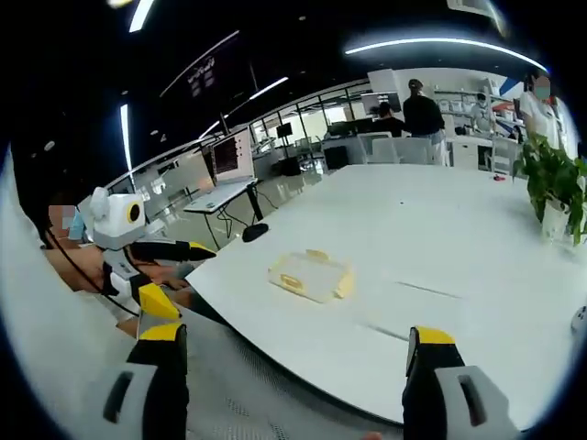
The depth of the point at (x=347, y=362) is 226 millimeters.
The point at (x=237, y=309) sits 383 millimeters from the camera.
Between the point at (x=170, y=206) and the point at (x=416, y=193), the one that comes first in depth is the point at (x=416, y=193).
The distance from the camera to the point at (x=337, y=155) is 4220 millimeters.
